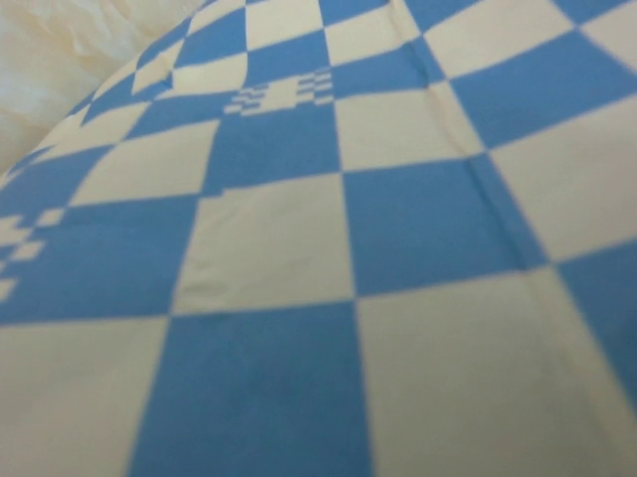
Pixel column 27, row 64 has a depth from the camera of 4.8 inches.
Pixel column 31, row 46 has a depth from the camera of 4.9 inches.
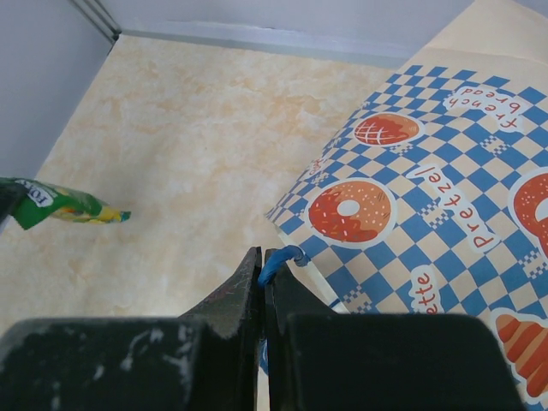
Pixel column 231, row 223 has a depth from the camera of 18.1 inches.
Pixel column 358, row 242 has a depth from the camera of 6.2 inches.
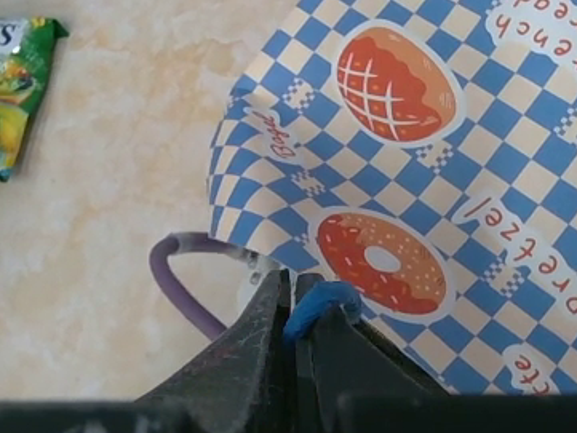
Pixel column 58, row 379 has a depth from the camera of 18.6 inches.
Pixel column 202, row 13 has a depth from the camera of 19.0 inches.
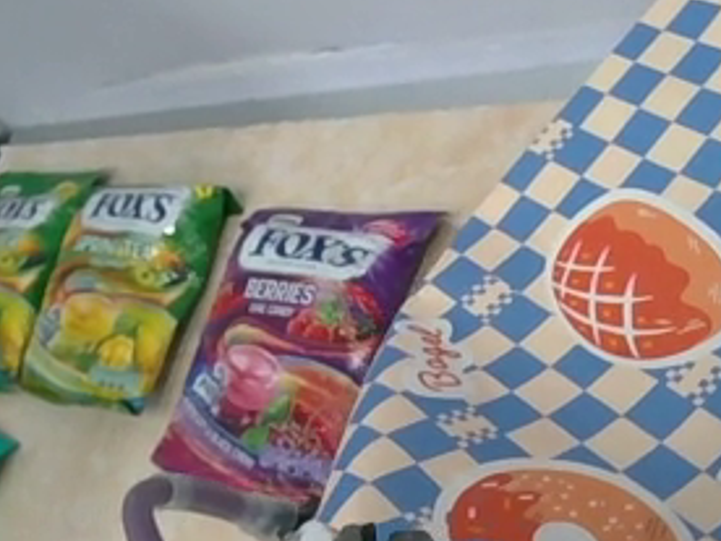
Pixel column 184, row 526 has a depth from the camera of 21.4 inches.
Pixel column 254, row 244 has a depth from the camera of 22.1 inches.
